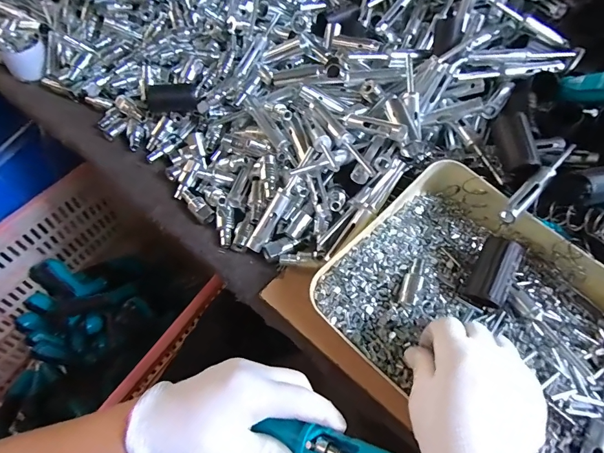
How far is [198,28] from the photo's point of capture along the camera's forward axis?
54.0 cm

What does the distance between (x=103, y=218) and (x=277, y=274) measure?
2.247 ft

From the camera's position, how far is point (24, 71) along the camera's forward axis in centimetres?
57.4

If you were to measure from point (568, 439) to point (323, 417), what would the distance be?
0.686 ft

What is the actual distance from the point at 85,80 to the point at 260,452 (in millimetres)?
562

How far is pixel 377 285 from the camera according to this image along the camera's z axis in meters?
0.358

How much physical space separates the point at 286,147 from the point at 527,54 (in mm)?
325

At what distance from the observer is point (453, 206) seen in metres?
0.419

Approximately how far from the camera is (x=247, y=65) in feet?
1.672

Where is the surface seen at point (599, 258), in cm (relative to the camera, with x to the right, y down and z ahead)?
(28.1, 3.0, 34.5)

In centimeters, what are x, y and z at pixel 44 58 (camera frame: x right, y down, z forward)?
(-40.9, -26.7, 58.1)

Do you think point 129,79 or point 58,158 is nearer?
point 129,79

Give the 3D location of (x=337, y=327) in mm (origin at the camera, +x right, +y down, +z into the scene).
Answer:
(33, 93, 336)

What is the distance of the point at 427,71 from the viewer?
17.53 inches

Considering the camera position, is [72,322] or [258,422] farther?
[72,322]

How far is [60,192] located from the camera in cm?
77.3

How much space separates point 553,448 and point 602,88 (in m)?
0.348

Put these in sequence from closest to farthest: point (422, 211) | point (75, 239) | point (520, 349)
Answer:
1. point (520, 349)
2. point (422, 211)
3. point (75, 239)

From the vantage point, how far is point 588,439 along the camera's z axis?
295 millimetres

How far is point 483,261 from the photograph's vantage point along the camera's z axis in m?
0.347

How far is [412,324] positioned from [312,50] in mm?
384

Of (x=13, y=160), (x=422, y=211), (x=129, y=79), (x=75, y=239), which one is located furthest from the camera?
(x=75, y=239)

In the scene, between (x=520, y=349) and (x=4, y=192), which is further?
(x=4, y=192)
